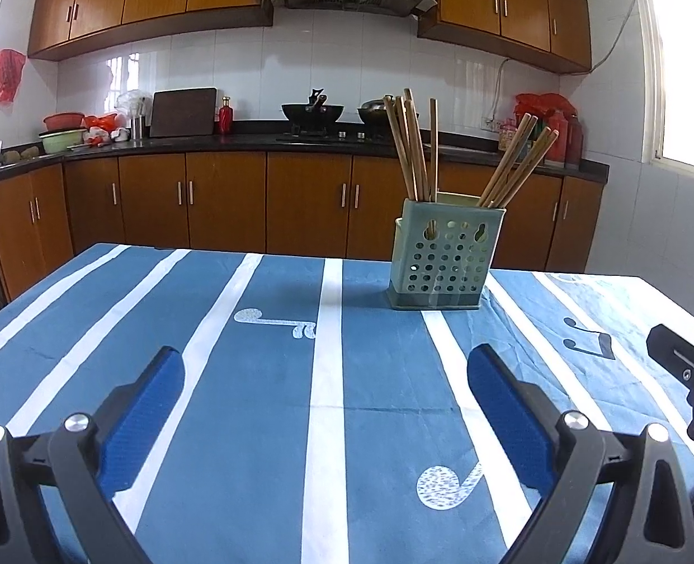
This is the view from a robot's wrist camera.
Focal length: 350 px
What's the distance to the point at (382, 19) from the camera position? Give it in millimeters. 1576
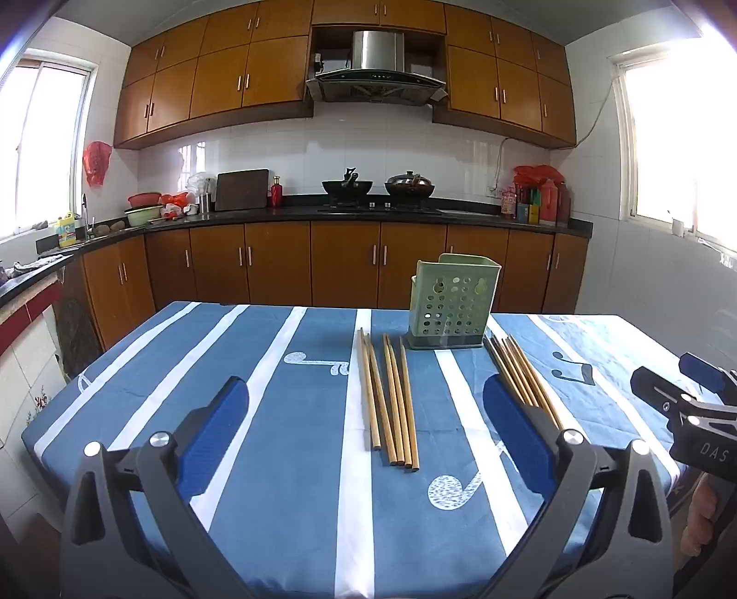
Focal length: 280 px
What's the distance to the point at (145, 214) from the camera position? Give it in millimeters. 1529
